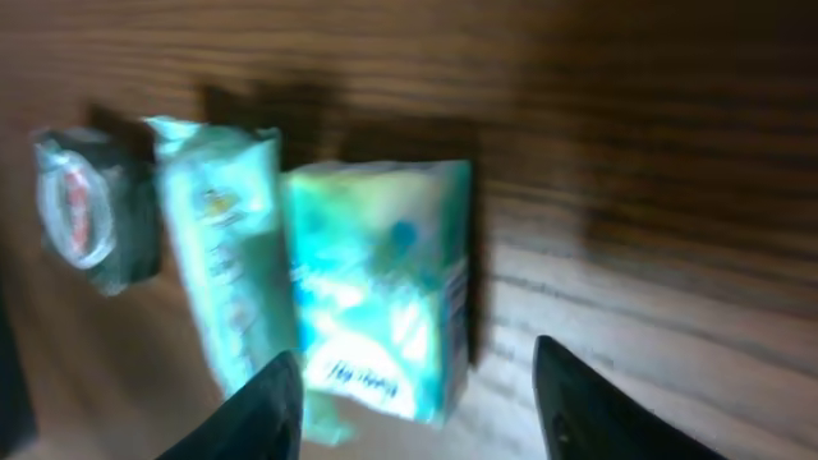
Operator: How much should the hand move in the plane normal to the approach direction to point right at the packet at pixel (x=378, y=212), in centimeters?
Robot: left: 0.7, up: 3.0
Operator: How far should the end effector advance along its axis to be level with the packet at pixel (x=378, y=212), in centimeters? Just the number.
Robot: 2.8
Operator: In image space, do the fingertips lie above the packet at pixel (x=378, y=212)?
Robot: no
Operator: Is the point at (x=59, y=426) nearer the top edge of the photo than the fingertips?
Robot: no
